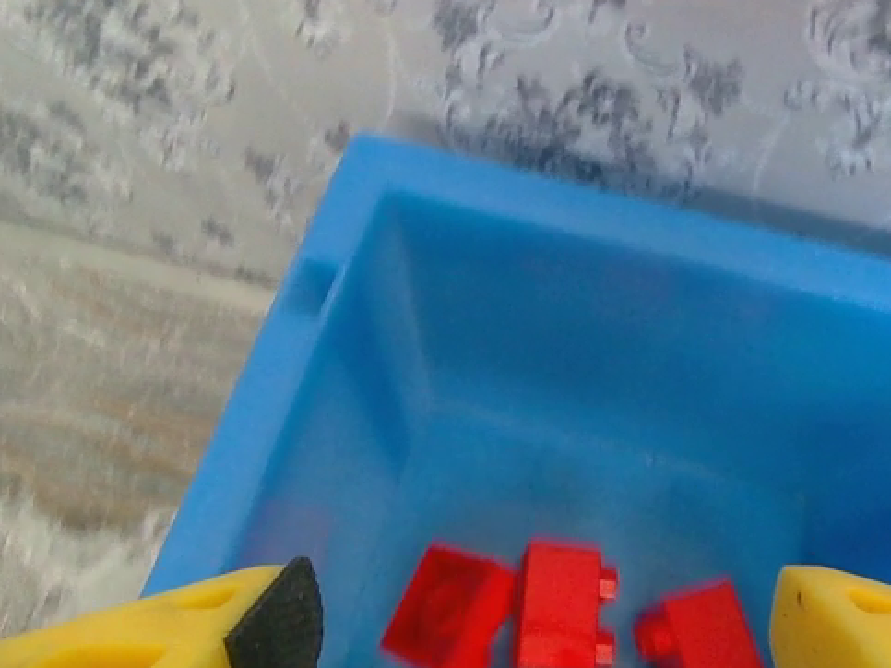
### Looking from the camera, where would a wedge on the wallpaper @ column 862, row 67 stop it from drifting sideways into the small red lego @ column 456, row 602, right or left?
left

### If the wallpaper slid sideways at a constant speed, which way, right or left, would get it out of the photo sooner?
right

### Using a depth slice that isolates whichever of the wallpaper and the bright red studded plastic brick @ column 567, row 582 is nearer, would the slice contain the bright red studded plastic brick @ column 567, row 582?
no

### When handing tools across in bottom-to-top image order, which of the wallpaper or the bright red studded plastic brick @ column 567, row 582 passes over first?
the bright red studded plastic brick

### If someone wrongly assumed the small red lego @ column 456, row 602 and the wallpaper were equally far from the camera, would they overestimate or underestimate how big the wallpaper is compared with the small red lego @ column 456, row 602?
overestimate

